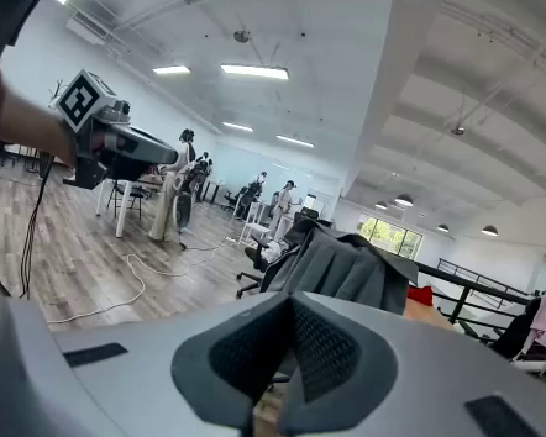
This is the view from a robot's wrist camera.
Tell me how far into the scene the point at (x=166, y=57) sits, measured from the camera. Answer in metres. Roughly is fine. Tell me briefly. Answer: Estimated at 3.5 m.
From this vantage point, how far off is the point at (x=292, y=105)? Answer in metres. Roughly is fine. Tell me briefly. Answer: Somewhere near 4.5 m.
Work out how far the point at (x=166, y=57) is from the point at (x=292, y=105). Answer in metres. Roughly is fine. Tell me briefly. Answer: 3.6 m or so.
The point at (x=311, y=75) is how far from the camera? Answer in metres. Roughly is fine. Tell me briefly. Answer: Roughly 3.0 m.
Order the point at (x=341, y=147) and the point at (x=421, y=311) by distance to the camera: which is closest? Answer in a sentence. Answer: The point at (x=421, y=311) is nearer.
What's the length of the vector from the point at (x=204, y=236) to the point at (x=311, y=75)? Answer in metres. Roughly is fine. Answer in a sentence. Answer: That's roughly 3.7 m.
